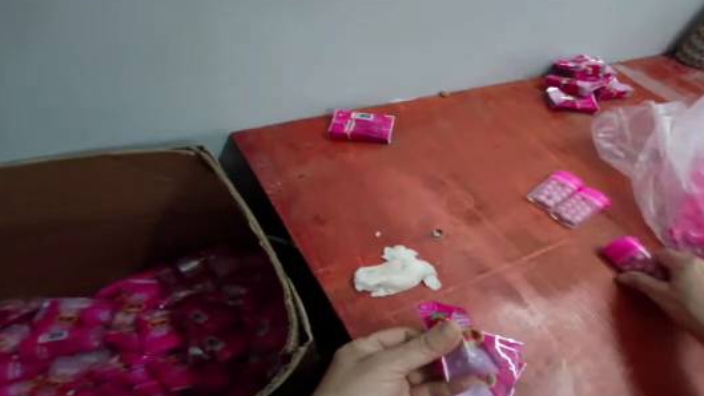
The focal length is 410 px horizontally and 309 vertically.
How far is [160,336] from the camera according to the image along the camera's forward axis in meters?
0.598

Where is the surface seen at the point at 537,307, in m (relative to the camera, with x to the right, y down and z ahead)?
(0.163, 0.131, 0.348)

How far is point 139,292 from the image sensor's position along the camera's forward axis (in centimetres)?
65.2

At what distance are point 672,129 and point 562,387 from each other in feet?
1.137

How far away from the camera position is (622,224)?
1.318 feet

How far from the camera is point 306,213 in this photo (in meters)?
0.428

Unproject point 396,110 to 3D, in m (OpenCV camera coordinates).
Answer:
(0.059, -0.153, 0.537)

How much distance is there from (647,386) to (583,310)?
8.8 centimetres

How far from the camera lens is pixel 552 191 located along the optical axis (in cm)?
42.5

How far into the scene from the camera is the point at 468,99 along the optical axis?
1.805ft

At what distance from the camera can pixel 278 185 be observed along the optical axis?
457 mm

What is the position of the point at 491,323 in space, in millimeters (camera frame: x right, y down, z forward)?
(118, 141, 342)

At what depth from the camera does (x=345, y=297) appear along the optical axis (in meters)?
0.369

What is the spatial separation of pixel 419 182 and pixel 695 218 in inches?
11.96

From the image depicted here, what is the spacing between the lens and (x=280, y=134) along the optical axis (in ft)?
1.657
